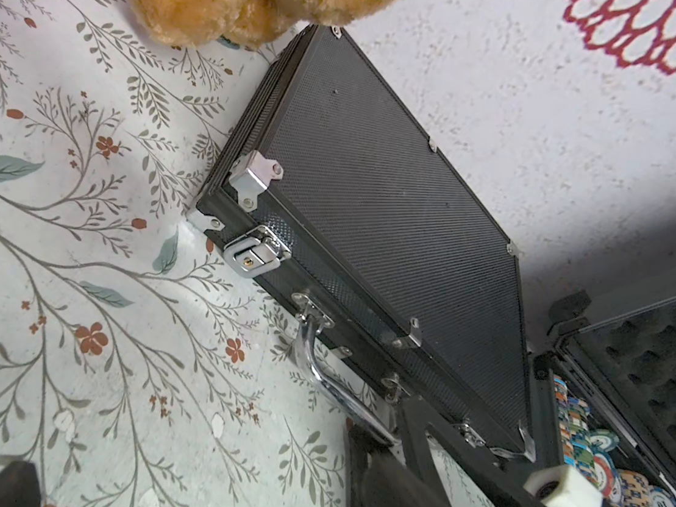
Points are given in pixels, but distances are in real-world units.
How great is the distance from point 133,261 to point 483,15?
1.276 feet

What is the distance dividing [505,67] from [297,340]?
340mm

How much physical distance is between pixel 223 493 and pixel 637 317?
16.38 inches

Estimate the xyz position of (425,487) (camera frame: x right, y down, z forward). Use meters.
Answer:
(0.015, 0.043, 0.089)

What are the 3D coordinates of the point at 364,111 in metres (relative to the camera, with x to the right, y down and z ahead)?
(0.016, -0.099, 0.324)

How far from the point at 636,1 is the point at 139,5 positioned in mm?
397

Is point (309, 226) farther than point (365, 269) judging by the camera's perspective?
No

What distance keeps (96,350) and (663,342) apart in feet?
1.674

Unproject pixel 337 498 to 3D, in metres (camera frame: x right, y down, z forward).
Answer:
(-0.003, 0.141, 0.264)

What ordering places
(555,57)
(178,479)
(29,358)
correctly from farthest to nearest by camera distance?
(555,57)
(178,479)
(29,358)

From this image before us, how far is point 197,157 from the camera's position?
0.259 meters

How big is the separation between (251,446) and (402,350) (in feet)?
0.364

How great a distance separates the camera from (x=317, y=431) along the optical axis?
0.882 ft

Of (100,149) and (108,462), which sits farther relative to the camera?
(100,149)

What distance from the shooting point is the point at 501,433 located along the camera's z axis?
32.8cm

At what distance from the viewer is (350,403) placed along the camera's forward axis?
0.886ft

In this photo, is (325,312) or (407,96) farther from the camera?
(407,96)

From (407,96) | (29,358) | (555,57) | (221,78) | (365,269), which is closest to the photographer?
(29,358)

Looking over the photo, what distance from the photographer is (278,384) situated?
0.836 feet

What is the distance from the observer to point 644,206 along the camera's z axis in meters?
0.516

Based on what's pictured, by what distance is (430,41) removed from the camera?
1.474ft

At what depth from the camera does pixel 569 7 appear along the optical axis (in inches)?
16.49

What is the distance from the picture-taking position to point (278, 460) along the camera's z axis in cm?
23.8
